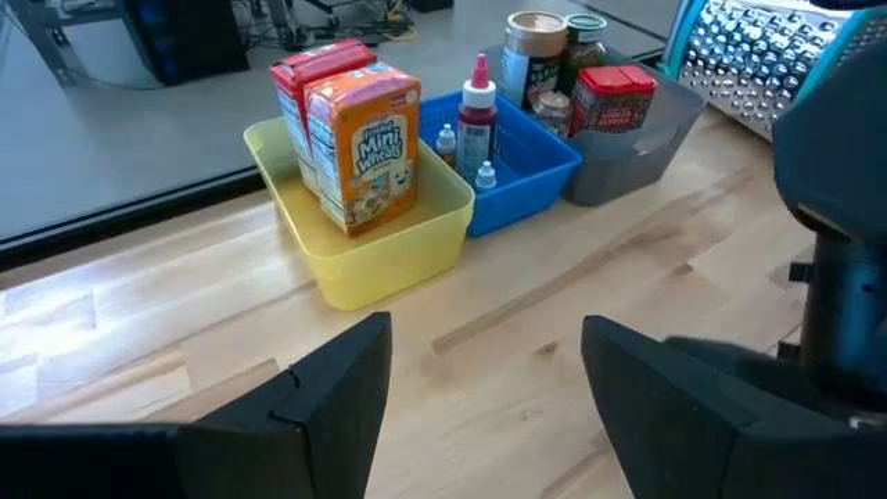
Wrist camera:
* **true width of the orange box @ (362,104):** 3.2 in.
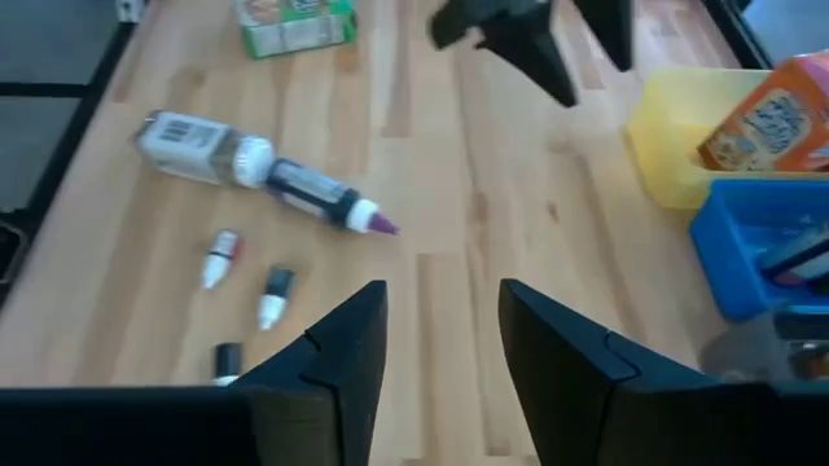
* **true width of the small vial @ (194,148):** 2.1 in.
